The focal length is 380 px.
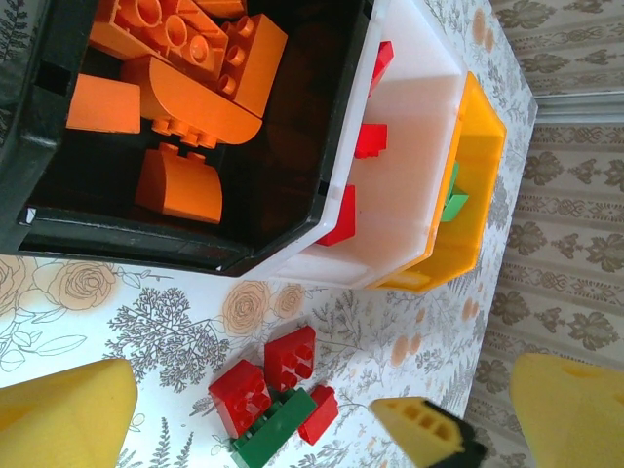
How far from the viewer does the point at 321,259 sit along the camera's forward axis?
0.794 feet

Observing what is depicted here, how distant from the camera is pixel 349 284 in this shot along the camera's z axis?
0.942 feet

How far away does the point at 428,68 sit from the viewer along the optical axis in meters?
0.270

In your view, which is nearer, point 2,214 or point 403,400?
point 2,214

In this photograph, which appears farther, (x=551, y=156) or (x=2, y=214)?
(x=551, y=156)

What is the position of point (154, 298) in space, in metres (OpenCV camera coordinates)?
(-0.089, 0.036, 0.210)

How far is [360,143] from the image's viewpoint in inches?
10.70

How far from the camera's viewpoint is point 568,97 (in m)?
0.697

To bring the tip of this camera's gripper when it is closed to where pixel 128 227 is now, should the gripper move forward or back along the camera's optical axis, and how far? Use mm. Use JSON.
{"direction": "forward", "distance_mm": 56}

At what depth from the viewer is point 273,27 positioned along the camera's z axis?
0.634 ft

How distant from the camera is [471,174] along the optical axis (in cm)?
36.9

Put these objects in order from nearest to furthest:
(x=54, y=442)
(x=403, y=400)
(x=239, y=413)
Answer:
(x=54, y=442) → (x=239, y=413) → (x=403, y=400)

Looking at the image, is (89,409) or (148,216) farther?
(148,216)

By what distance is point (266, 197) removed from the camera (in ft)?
0.647

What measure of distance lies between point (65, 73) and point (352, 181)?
235 mm

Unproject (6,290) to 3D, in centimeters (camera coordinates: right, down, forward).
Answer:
(-13.1, 2.4, 16.0)

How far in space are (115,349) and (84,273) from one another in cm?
4.6

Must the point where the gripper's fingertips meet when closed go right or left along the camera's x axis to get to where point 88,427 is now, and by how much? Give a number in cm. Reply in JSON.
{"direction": "left", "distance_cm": 4.8}

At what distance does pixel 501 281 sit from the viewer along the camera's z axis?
760 mm

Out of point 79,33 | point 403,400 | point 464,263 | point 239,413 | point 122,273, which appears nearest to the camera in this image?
point 79,33

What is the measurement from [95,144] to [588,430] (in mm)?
200

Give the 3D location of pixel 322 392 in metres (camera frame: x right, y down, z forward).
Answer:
(0.006, 0.140, 0.336)

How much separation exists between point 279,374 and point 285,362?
0.41 inches

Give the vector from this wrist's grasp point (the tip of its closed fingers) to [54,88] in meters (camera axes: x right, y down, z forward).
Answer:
(-0.068, -0.072, 0.002)

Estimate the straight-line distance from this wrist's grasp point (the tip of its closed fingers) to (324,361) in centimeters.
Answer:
26.1

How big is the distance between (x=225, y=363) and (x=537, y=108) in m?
0.765

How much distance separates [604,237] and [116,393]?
0.802 metres
